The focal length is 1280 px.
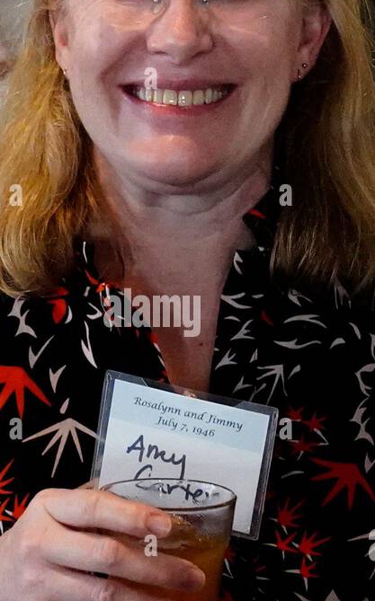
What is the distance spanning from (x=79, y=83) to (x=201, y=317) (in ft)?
0.76

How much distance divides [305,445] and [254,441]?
79 millimetres

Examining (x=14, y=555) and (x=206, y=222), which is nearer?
(x=14, y=555)

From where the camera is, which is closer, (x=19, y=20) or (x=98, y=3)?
(x=98, y=3)

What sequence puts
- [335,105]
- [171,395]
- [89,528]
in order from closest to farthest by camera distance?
[89,528] < [171,395] < [335,105]

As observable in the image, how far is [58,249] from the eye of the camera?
1.09 meters

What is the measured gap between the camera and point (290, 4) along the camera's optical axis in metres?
1.12

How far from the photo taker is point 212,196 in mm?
1138

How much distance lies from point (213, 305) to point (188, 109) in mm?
186

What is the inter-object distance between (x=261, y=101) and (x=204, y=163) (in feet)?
0.26

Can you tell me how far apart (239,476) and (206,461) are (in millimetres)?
32

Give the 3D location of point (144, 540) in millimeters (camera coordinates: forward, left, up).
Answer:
(850, 29, -161)

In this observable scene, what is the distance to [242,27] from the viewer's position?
1073mm

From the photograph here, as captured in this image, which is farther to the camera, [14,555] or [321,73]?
[321,73]

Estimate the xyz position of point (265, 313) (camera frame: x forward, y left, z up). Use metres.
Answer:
(1.14, -0.07, -0.01)

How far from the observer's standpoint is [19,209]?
1120 millimetres

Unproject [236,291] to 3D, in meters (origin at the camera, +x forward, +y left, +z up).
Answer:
(1.14, -0.04, 0.01)

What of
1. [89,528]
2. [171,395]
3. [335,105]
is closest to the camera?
[89,528]

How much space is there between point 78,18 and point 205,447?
14.8 inches

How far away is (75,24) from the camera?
3.58ft

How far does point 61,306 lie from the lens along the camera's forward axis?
1086 mm

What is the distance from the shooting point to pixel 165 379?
1093 mm

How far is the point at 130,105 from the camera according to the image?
107 centimetres
